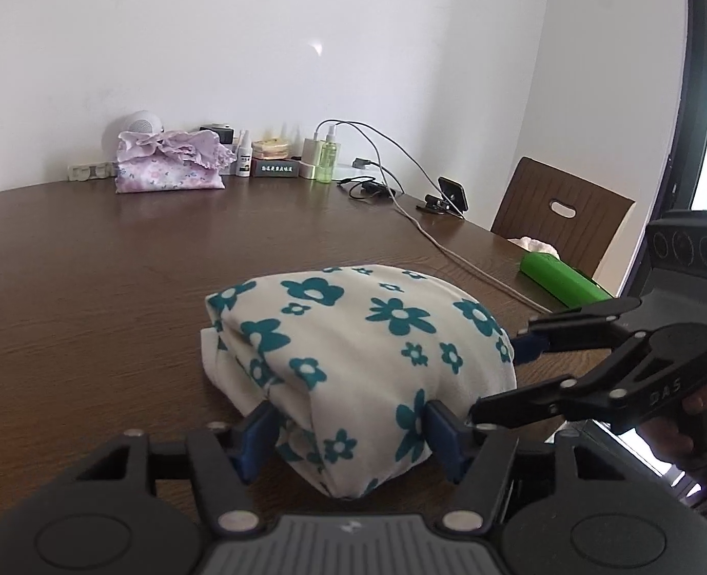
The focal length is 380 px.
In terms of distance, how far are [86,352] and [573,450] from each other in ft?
0.834

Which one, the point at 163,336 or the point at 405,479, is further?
the point at 163,336

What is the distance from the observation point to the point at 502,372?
0.193 m

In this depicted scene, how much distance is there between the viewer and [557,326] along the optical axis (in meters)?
0.222

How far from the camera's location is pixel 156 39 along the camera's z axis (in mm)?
574

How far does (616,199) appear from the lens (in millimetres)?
828

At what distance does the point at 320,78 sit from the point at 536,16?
1.007 metres

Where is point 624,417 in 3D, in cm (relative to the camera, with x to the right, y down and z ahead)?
(11.2, 5.1, 12.1)

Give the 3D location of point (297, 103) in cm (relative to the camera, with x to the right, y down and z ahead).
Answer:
(-13.1, -43.7, 82.6)

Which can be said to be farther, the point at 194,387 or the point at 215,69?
the point at 215,69

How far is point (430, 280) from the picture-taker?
212 millimetres

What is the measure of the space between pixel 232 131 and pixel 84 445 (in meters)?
0.713

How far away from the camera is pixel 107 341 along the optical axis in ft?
0.692

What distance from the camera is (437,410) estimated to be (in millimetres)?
132

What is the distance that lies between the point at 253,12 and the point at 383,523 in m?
0.908

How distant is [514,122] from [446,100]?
0.400m

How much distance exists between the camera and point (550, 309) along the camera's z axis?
407 millimetres

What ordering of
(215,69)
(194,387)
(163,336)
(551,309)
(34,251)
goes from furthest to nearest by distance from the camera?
(215,69), (551,309), (34,251), (163,336), (194,387)

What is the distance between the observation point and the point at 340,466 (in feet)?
0.393

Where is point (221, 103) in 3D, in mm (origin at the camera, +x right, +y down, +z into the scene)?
(-283, -403, 726)

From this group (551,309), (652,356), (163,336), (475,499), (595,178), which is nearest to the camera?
(475,499)

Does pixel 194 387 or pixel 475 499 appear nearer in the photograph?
pixel 475 499

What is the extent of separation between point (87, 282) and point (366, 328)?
26.1cm
